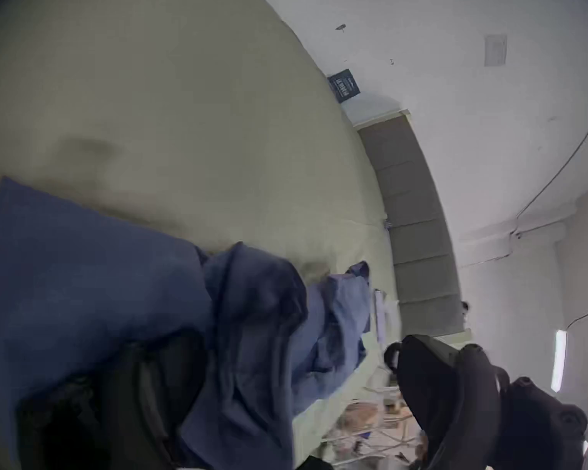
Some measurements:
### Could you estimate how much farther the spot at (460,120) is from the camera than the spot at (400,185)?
14.5 cm

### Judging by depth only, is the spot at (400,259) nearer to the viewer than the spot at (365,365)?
no

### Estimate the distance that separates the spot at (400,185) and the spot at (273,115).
82.6 cm

